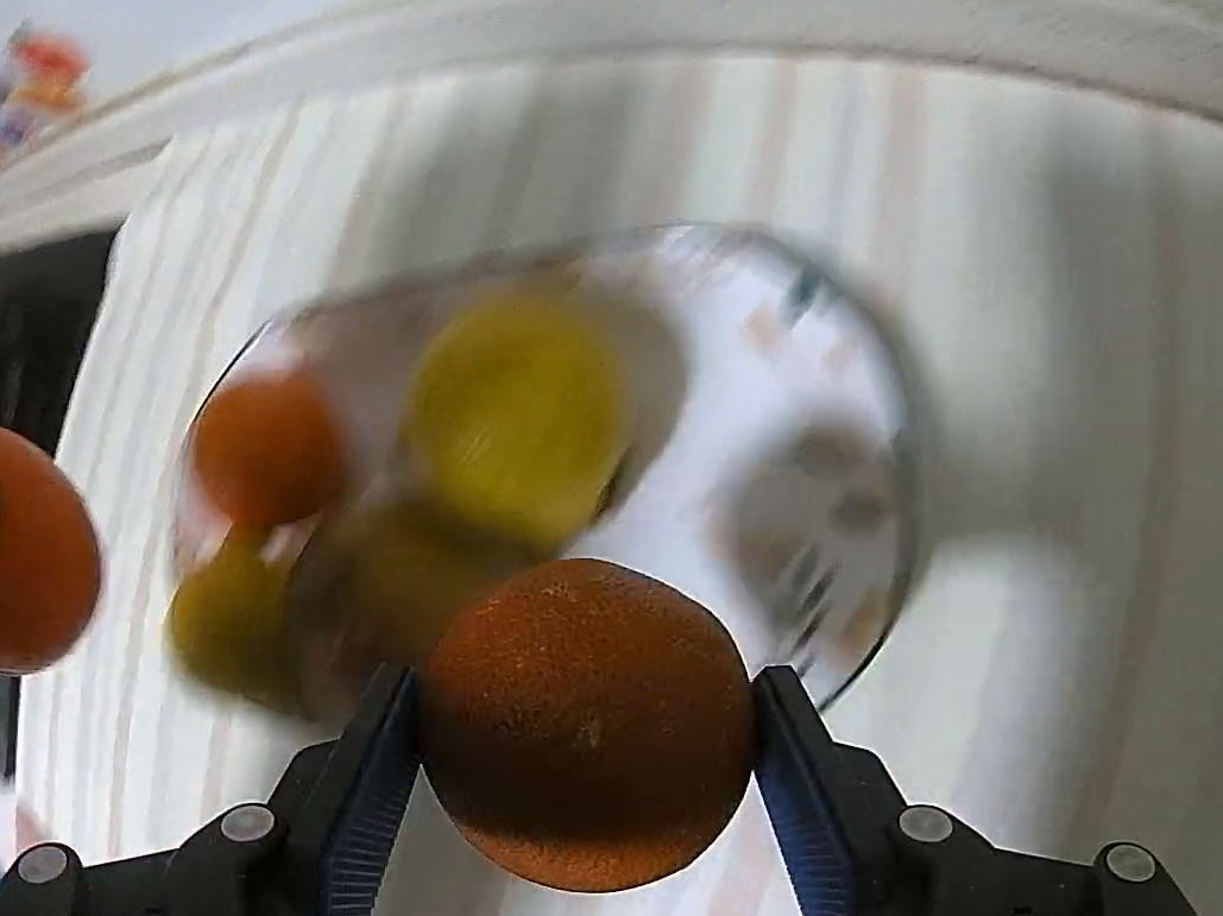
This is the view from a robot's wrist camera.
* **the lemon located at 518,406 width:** 5.8 cm
